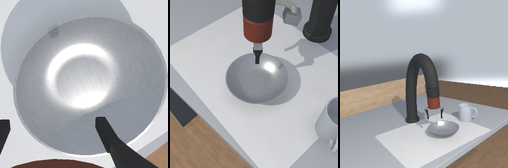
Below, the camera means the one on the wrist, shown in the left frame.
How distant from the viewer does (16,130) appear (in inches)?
8.10

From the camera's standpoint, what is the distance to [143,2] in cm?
18.1

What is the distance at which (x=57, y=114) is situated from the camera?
199 mm

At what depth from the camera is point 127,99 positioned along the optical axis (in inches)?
8.17

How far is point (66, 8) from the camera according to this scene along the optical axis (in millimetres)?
164

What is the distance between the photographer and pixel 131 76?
0.646ft

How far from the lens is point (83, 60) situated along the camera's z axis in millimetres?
186

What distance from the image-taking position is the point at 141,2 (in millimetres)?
181

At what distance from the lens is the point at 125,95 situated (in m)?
0.208
